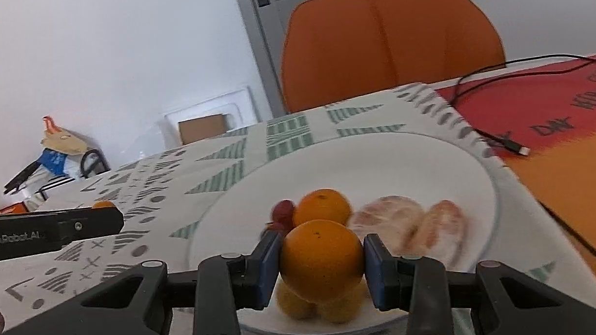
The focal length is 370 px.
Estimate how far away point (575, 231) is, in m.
0.194
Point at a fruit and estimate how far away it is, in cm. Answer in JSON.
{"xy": [299, 309], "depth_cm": 18.6}
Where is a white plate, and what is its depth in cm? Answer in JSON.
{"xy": [424, 168], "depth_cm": 27.1}
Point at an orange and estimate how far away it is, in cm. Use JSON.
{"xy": [320, 263], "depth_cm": 11.6}
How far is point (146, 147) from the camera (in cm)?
160.4
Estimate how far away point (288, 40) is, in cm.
72.9
